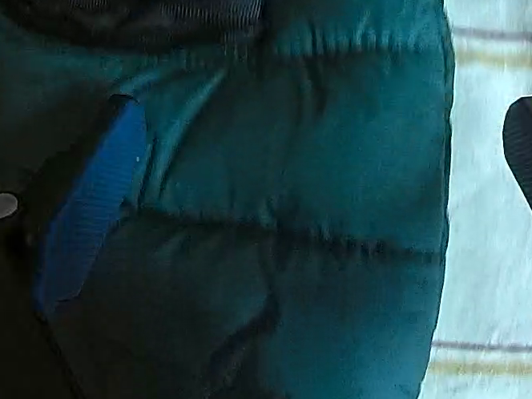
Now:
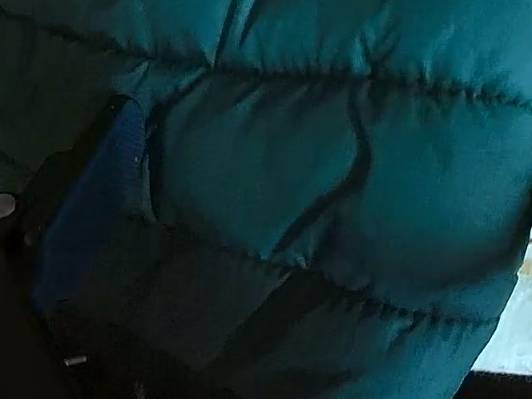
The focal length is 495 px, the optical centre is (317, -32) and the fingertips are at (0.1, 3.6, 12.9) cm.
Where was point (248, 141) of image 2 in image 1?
[173, 279]
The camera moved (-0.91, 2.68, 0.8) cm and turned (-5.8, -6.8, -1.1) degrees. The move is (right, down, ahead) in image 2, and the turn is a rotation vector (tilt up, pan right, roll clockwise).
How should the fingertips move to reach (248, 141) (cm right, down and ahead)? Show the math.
Same point in image 1: (173, 279)
Lens distortion: too large to triangulate
Depth by eye: about 10.2 cm
Right of the camera: about -1.5 cm
Down from the camera: about 3.8 cm
From the fingertips = (right, down, depth) - fingertips = (-1.5, 3.8, 10.2) - (0.1, 3.6, 12.9) = (-1.6, 0.2, -2.7) cm
Between the fingers? maybe
